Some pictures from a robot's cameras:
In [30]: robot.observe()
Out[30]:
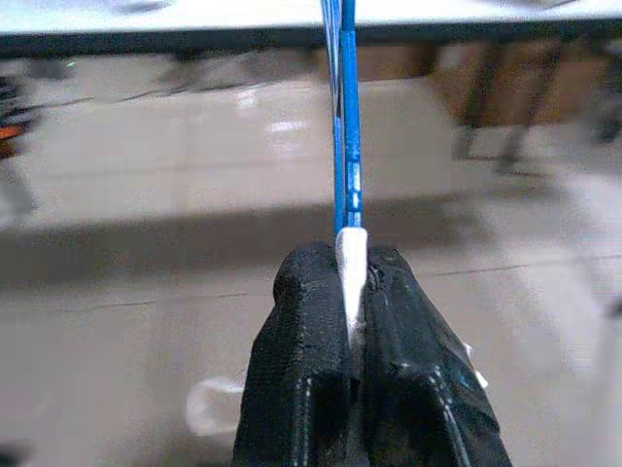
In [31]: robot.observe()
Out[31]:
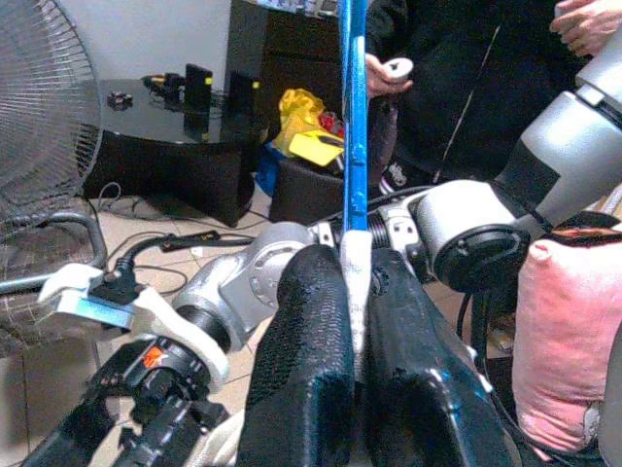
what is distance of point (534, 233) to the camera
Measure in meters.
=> 0.260
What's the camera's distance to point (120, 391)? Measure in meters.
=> 0.218
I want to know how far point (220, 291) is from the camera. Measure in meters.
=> 0.281
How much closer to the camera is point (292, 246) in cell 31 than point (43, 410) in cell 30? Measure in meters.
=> 0.500
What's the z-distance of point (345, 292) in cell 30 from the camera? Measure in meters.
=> 0.073
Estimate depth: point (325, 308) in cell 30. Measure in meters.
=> 0.066
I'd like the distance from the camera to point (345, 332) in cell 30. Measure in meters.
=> 0.065
